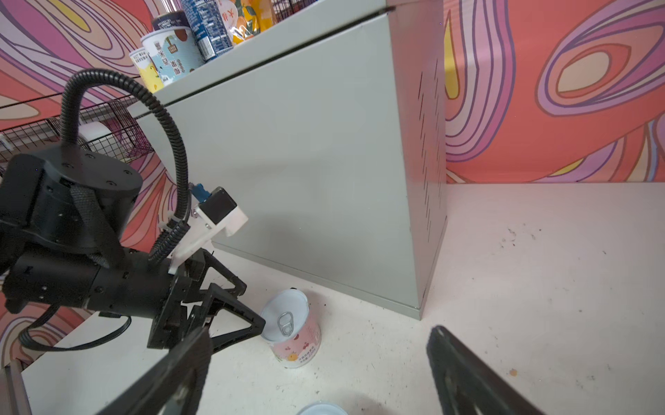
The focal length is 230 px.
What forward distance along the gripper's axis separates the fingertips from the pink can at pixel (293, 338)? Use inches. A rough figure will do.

5

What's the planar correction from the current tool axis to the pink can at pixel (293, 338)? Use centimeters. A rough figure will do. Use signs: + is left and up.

[3, -18]

